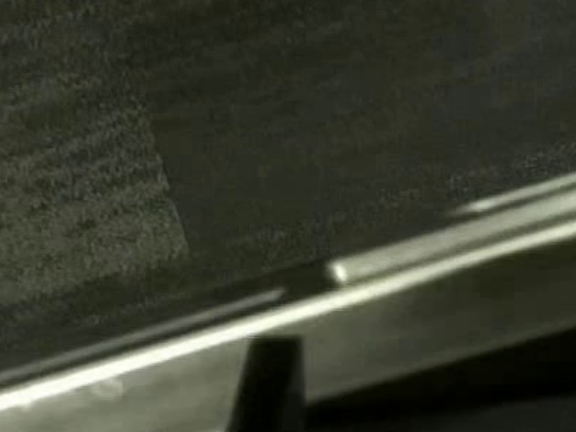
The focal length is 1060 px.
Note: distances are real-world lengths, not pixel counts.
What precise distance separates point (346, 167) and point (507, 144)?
6.40 inches

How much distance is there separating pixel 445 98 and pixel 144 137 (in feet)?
1.01

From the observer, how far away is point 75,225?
113.7 centimetres

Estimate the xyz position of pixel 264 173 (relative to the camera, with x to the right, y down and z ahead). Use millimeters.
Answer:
(-22, -42, 1090)

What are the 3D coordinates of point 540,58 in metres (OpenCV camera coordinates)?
(0.246, -0.153, 1.027)

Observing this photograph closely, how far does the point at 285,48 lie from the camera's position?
1.08m

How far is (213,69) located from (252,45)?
1.83 inches

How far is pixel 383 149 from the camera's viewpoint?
1064 millimetres

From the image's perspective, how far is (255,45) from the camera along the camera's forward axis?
3.548 ft

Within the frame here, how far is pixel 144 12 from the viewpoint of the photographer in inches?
43.35

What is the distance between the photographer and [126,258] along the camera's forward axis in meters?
1.13

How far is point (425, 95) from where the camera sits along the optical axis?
105.1 centimetres

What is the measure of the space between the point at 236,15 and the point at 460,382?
2.908 ft

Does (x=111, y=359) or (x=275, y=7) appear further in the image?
(x=275, y=7)

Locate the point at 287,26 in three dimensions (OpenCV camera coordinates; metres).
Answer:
(0.002, -0.184, 1.073)

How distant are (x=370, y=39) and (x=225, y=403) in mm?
892

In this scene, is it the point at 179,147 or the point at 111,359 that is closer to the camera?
the point at 111,359

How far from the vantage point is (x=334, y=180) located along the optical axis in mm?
1076

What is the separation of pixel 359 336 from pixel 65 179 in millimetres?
965

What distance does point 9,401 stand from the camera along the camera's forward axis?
201 millimetres
